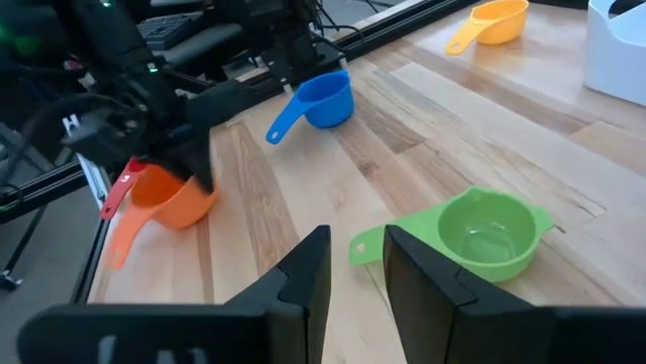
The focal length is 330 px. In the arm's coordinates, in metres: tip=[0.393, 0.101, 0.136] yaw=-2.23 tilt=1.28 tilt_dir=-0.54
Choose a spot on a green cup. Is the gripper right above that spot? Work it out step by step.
Green cup: at (482, 228)
Spot straight below the gripper: below the image
Error right in the image ≈ 0.064 m
Error up in the image ≈ 0.102 m
Image right, in the arm's axes = (cos(yaw), sin(yaw)) = (cos(-2.23), sin(-2.23)) = (-0.612, -0.790)
Image up, in the arm's axes = (-sin(yaw), cos(yaw)) = (0.790, -0.612)
Move = error right × image right + error up × image up = 0.064 × (-0.612, -0.790) + 0.102 × (0.790, -0.612) = (0.041, -0.113) m
Target = tip + move = (0.393, 0.101) + (0.041, -0.113) = (0.434, -0.012) m
Length of the move = √(0.041² + (-0.113)²) = 0.120 m
Lined up (within 0.02 m)? 0.120 ≥ 0.02, so no
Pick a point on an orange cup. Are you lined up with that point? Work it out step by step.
Orange cup: at (172, 201)
Spot straight below the gripper: below the image
Error right in the image ≈ -0.216 m
Error up in the image ≈ 0.181 m
Image right, in the arm's axes = (cos(yaw), sin(yaw)) = (cos(-2.23), sin(-2.23)) = (-0.612, -0.790)
Image up, in the arm's axes = (-sin(yaw), cos(yaw)) = (0.790, -0.612)
Move = error right × image right + error up × image up = -0.216 × (-0.612, -0.790) + 0.181 × (0.790, -0.612) = (0.275, 0.060) m
Target = tip + move = (0.393, 0.101) + (0.275, 0.060) = (0.668, 0.161) m
Length of the move = √(0.275² + 0.060²) = 0.281 m
Lined up (within 0.02 m)? 0.281 ≥ 0.02, so no
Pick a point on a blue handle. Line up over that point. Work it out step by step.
Blue handle: at (297, 107)
Spot straight below the gripper: below the image
Error right in the image ≈ -0.085 m
Error up in the image ≈ 0.312 m
Image right, in the arm's axes = (cos(yaw), sin(yaw)) = (cos(-2.23), sin(-2.23)) = (-0.612, -0.790)
Image up, in the arm's axes = (-sin(yaw), cos(yaw)) = (0.790, -0.612)
Move = error right × image right + error up × image up = -0.085 × (-0.612, -0.790) + 0.312 × (0.790, -0.612) = (0.298, -0.124) m
Target = tip + move = (0.393, 0.101) + (0.298, -0.124) = (0.691, -0.023) m
Length of the move = √(0.298² + (-0.124)²) = 0.323 m
Lined up already (within 0.02 m)? 0.323 ≥ 0.02, so no
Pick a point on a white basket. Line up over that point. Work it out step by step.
White basket: at (616, 49)
Spot straight below the gripper: below the image
Error right in the image ≈ 0.230 m
Error up in the image ≈ 0.234 m
Image right, in the arm's axes = (cos(yaw), sin(yaw)) = (cos(-2.23), sin(-2.23)) = (-0.612, -0.790)
Image up, in the arm's axes = (-sin(yaw), cos(yaw)) = (0.790, -0.612)
Move = error right × image right + error up × image up = 0.230 × (-0.612, -0.790) + 0.234 × (0.790, -0.612) = (0.044, -0.325) m
Target = tip + move = (0.393, 0.101) + (0.044, -0.325) = (0.437, -0.224) m
Length of the move = √(0.044² + (-0.325)²) = 0.328 m
Lined up already (within 0.02 m)? 0.328 ≥ 0.02, so no
